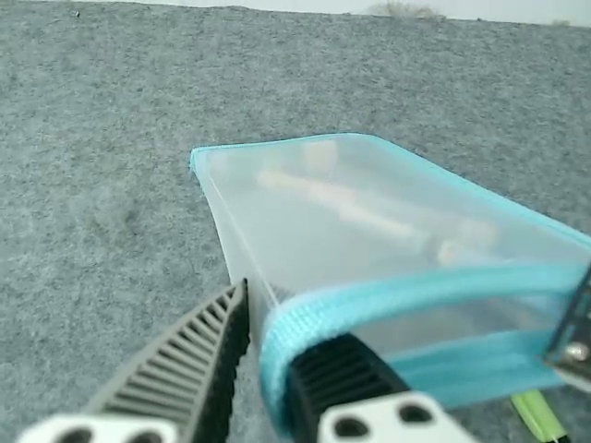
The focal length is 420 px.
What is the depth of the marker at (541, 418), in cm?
21.0
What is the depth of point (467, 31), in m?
0.385
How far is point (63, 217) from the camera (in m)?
0.263
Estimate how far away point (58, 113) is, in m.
0.315
